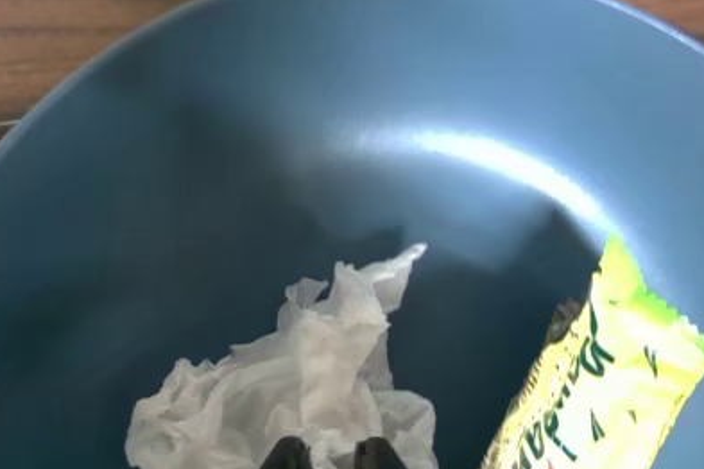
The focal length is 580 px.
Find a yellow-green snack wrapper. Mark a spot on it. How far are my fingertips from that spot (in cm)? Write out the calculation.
Where the fingertips would meet: pixel (321, 468), depth ≈ 9.5 cm
Yellow-green snack wrapper: pixel (615, 376), depth ≈ 12.7 cm
Forward = object depth - fingertip depth = 12.7 - 9.5 = 3.2 cm
Right of the fingertips ≈ 6.4 cm
Down from the fingertips ≈ -0.9 cm
Straight-line distance = sqrt(forward^2 + right^2 + down^2) = sqrt(3.2^2 + 6.4^2 + (-0.9)^2) = 7.2 cm
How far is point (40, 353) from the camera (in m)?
0.118
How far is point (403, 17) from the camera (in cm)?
12.9
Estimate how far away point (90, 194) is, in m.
0.117
